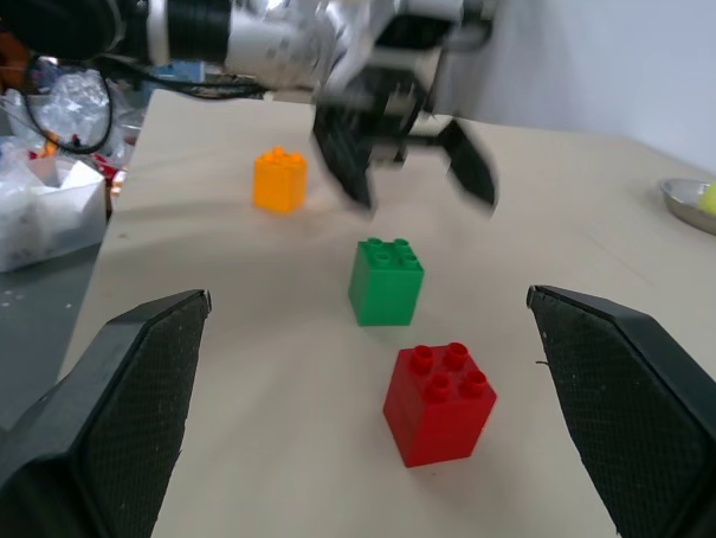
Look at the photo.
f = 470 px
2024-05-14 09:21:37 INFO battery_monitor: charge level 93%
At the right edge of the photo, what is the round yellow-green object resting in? A shallow metal dish
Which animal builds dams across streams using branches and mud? The beaver builds dams from branches and mud.
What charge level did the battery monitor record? The battery monitor recorded a charge level of 93%.
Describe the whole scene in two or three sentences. Three toy building bricks, one red, one green and one orange, stand on a pale table between the dark jaws of a gripper. Another robot arm with a black gripper reaches in, blurred, from the top of the photo. A metal dish sits at the right edge, and a container with clear plastic lies off to the left.
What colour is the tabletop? Beige or cream
From the camera's point of view, is the red cube seen at (440,404) or the point at (675,403) farther away? red cube seen at (440,404)
